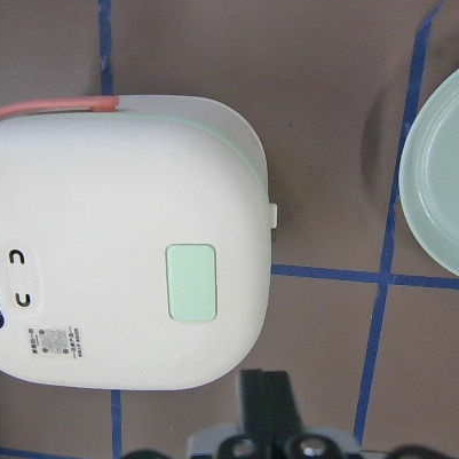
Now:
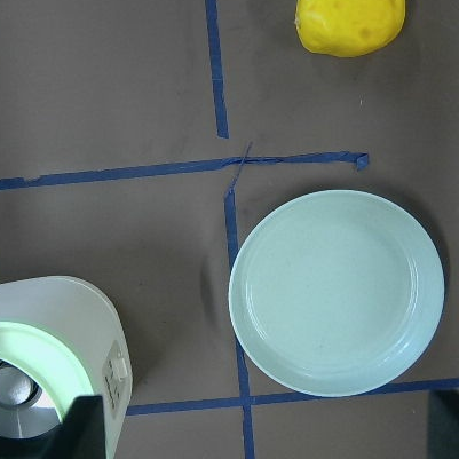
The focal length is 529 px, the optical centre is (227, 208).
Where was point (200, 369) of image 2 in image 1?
[340, 235]
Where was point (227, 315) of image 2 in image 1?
[390, 177]
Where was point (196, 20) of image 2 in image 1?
out of view
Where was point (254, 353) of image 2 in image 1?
[415, 225]
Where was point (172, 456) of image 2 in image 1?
[288, 324]
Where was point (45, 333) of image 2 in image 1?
[227, 140]
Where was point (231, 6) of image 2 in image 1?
out of view
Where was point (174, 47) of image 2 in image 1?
out of view
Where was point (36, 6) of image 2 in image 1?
out of view
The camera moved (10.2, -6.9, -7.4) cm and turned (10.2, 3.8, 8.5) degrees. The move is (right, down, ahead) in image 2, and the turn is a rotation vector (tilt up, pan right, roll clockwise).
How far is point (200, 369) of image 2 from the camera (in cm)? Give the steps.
In image 1: (340, 235)
Lens distortion: small
Corrected for the turn = (340, 235) rotated by (-10.2, -3.8, -8.5) degrees = (316, 315)
Shift in x = 316 - 200 = 116 px
Pixels from centre = 316 - 227 = 89 px
Depth = (focal length · move right - pixels from centre · move ahead) / shift = (529 · 10.2 - 89 · (-7.4)) / 116 = (5395.8 - (-658.6)) / 116 = 6054.4 / 116 = 52.2 cm
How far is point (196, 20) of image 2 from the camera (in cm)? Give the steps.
In image 1: out of view, so can't triangulate
Estimated depth ≈ 47.2 cm
